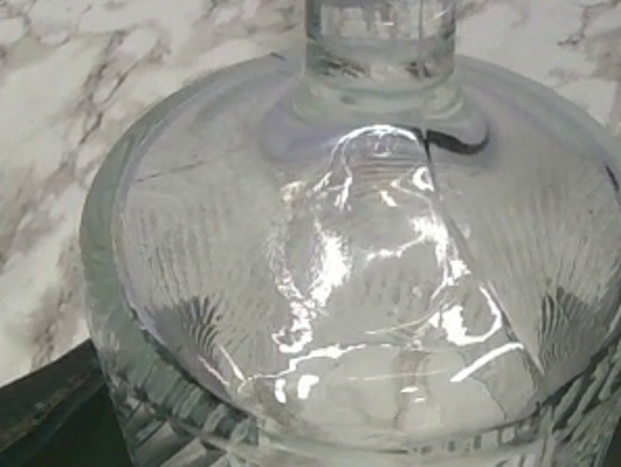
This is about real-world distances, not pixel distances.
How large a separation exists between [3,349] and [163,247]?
1.281 feet

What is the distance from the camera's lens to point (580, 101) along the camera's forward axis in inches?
20.50

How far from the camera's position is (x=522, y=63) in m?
0.555

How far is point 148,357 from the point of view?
8.2 cm

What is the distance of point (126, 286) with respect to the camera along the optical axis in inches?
3.33

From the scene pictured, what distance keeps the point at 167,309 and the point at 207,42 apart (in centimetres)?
55.1

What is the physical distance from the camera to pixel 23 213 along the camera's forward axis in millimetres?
511

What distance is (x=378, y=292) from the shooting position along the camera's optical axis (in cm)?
8.1

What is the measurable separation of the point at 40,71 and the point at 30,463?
0.557 m

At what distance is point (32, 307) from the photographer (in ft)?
1.511

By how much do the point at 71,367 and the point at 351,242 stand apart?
0.051 m

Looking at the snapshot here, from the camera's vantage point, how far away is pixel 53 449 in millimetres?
99

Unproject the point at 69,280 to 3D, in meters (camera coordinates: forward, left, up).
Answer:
(0.470, 0.131, -0.026)

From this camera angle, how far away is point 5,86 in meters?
0.600

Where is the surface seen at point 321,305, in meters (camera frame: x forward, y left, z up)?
(0.081, -0.001, -0.007)

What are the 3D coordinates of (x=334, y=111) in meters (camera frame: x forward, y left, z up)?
(0.082, -0.003, 0.012)
